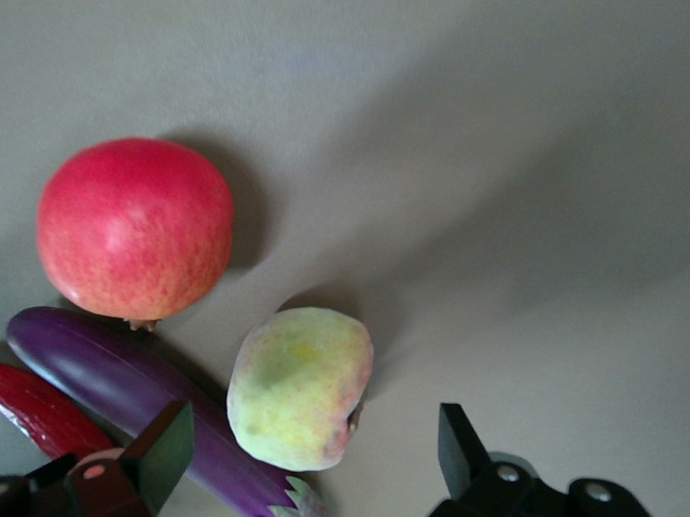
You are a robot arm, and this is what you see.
Calculate the tool-frame translation, excluding approach, that aligns the gripper with the yellowish fruit. [mm]

9 millimetres left, 2 millimetres up.

How far ahead along the tool axis is the yellowish fruit from the TCP, in mm?

17 millimetres.

